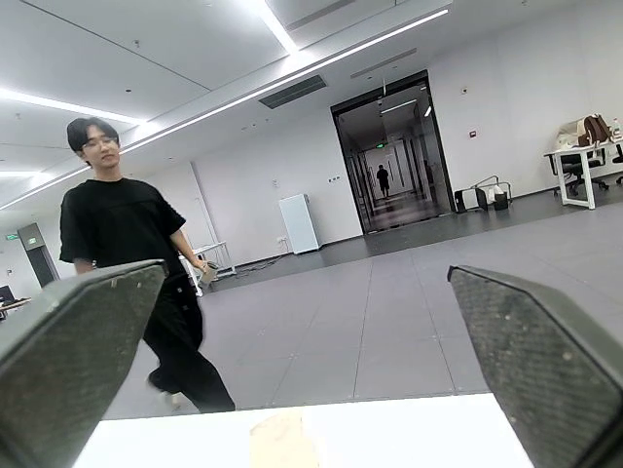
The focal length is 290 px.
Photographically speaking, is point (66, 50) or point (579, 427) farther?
point (66, 50)

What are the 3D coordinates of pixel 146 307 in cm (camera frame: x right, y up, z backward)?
(-4.7, -1.6, -8.5)

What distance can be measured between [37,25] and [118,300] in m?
3.035

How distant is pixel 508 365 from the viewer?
6.8cm

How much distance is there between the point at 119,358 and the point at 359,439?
0.383m

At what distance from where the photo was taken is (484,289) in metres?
0.076

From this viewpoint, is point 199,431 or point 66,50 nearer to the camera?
point 199,431

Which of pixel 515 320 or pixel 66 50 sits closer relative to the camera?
pixel 515 320

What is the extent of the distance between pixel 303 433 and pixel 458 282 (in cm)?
40.4

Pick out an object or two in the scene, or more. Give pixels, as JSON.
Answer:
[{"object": "glass doorway", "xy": [389, 166]}]

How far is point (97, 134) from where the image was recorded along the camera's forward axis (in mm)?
1144

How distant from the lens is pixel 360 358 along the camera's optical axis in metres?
1.758

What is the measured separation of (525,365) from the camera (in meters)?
0.063

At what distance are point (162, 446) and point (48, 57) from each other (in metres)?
3.102

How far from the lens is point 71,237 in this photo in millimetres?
1066

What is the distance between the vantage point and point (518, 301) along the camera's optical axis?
0.064m

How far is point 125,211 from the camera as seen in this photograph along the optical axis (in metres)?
1.159

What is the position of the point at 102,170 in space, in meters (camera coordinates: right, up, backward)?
(-0.826, 0.324, -1.181)
